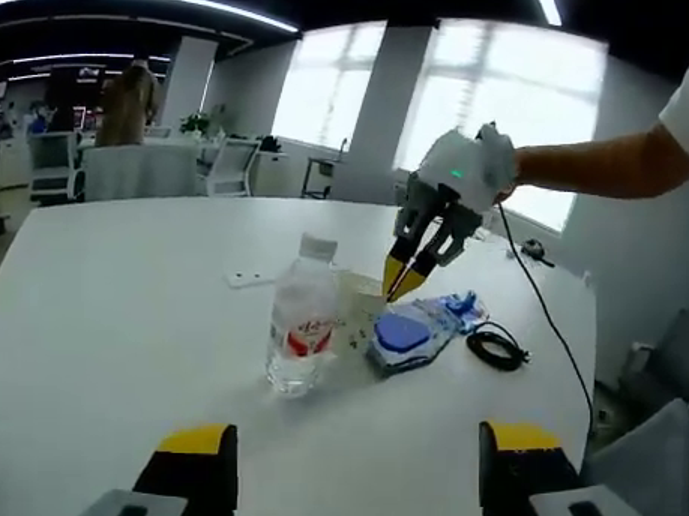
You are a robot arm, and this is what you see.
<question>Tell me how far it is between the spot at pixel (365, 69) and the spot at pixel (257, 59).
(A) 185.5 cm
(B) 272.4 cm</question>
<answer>B</answer>
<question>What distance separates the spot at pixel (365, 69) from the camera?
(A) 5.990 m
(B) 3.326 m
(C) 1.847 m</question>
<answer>B</answer>
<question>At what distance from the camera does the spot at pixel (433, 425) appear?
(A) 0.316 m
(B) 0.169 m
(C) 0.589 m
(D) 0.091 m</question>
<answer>A</answer>
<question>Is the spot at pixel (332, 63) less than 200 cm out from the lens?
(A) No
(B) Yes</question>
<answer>A</answer>
